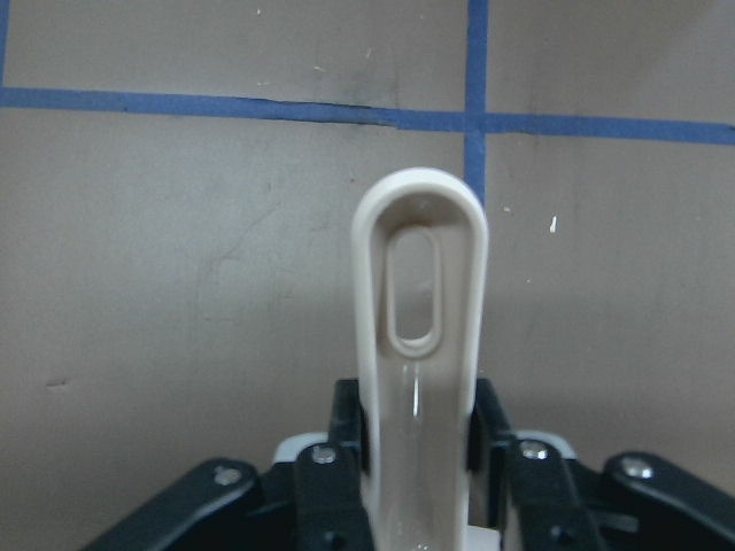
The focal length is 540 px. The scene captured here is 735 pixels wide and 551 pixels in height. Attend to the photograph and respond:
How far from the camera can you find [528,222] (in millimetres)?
255

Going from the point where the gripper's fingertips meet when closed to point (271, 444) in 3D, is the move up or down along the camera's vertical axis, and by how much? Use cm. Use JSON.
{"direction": "down", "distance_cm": 4.2}

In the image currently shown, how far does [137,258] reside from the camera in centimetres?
25.8

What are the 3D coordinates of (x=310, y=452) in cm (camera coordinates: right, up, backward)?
(-1.3, -3.6, -10.9)

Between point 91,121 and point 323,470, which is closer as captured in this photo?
point 323,470

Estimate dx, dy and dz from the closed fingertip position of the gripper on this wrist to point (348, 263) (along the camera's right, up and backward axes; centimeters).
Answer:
(-2.5, 4.4, -9.7)

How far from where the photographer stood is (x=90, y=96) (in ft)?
0.857

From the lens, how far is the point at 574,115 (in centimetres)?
25.7

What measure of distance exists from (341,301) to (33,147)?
16.8cm

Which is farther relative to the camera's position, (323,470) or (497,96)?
(497,96)

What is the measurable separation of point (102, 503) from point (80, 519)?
13 mm

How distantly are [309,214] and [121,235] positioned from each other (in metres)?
0.092

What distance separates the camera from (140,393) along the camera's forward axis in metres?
0.256

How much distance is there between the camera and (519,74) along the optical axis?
25.8 centimetres

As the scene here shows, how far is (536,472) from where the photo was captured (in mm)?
102

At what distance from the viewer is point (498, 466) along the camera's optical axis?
11.9 centimetres

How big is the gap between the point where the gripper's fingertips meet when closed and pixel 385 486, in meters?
0.028

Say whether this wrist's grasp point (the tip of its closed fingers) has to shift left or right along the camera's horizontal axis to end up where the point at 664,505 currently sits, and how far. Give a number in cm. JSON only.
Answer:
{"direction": "right", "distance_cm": 3.9}

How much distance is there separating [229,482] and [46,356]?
0.205 meters

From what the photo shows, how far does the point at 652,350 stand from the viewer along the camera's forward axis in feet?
0.827

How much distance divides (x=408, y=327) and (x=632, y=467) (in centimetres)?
15.5

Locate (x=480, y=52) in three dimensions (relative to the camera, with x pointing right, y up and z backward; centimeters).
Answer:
(5.0, 10.7, -25.9)

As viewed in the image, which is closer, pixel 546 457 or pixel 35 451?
pixel 546 457

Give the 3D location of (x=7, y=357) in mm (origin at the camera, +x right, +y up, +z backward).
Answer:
(-178, -40, -258)

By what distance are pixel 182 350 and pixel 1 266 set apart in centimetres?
9.8
